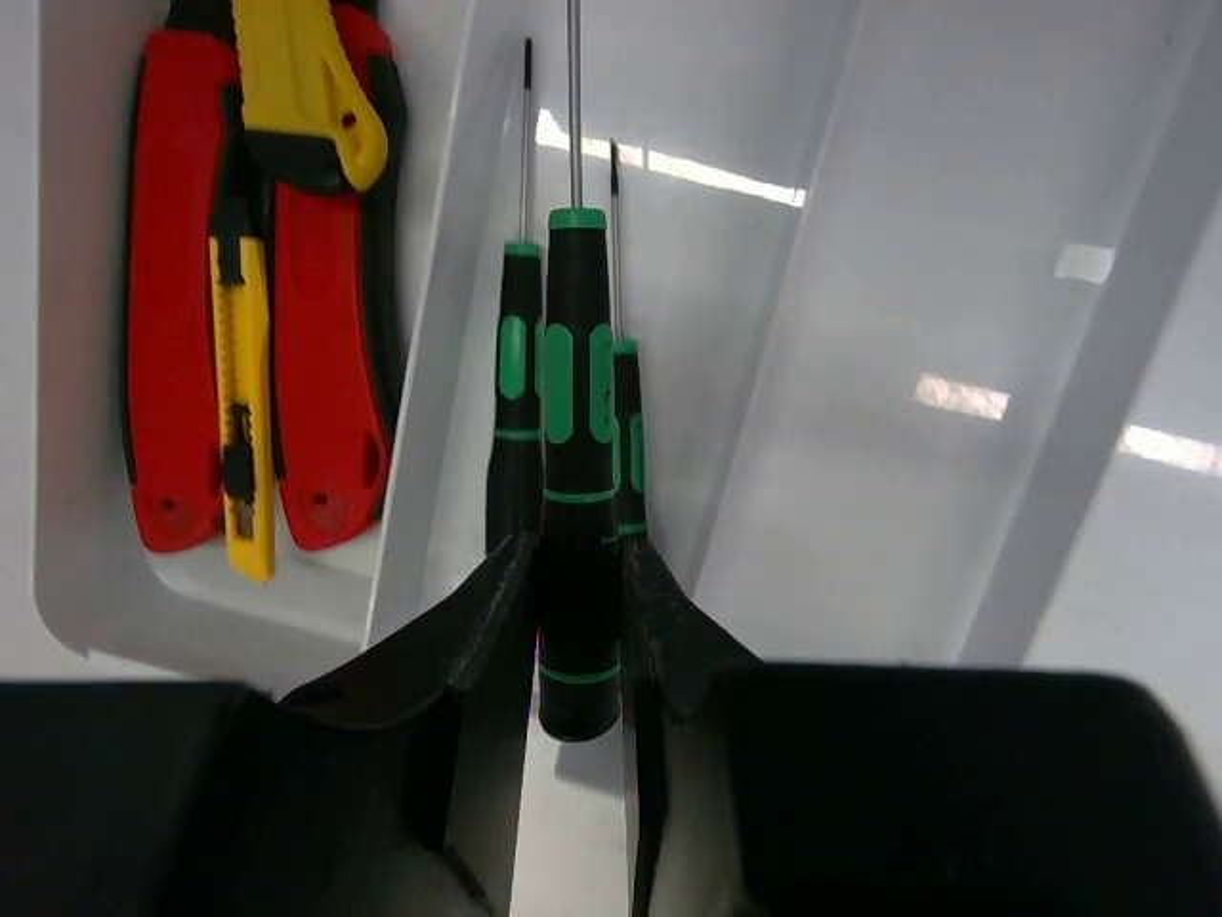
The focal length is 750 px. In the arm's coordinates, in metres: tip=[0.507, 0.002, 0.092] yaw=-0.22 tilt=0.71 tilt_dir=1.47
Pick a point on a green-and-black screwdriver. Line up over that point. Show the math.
Green-and-black screwdriver: pixel (579, 553)
Where the gripper would land: (576, 555)
Gap right in the image ≈ 0.003 m
Gap up in the image ≈ 0.005 m
Image right, in the arm's axes = (cos(yaw), sin(yaw)) = (cos(-0.22), sin(-0.22)) = (0.976, -0.218)
Image up, in the arm's axes = (-sin(yaw), cos(yaw)) = (0.218, 0.976)
Move = gap right × image right + gap up × image up = 0.003 × (0.976, -0.218) + 0.005 × (0.218, 0.976) = (0.004, 0.004) m
Goal = tip + move = (0.507, 0.002) + (0.004, 0.004) = (0.511, 0.006) m
Length of the move = √(0.004² + 0.004²) = 0.006 m
Lined up before moving (within 0.02 m)? 0.006 < 0.02, so yes
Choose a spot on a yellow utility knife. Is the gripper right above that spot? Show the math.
Yellow utility knife: pixel (316, 134)
Where the gripper would land: (576, 555)
Gap right in the image ≈ -0.065 m
Gap up in the image ≈ 0.089 m
Image right, in the arm's axes = (cos(yaw), sin(yaw)) = (cos(-0.22), sin(-0.22)) = (0.976, -0.218)
Image up, in the arm's axes = (-sin(yaw), cos(yaw)) = (0.218, 0.976)
Move = gap right × image right + gap up × image up = -0.065 × (0.976, -0.218) + 0.089 × (0.218, 0.976) = (-0.044, 0.101) m
Goal = tip + move = (0.507, 0.002) + (-0.044, 0.101) = (0.463, 0.103) m
Length of the move = √((-0.044)² + 0.101²) = 0.110 m
Lined up (within 0.02 m)? 0.110 ≥ 0.02, so no
